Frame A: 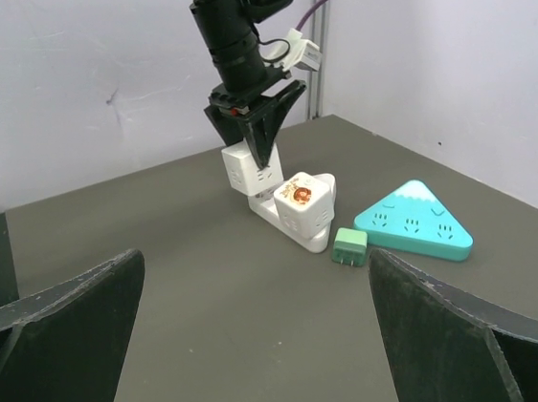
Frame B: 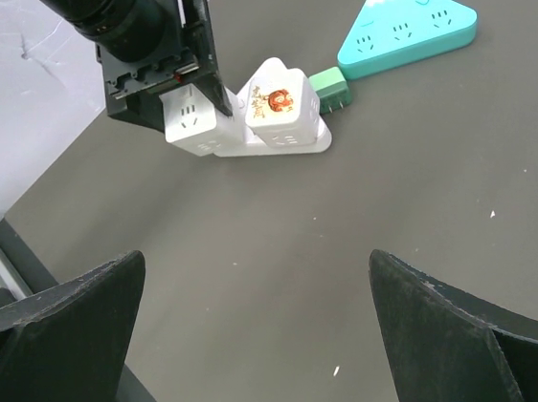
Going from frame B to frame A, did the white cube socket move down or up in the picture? Down.
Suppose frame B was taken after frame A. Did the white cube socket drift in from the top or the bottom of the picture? The bottom.
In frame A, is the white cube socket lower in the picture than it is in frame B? Yes.
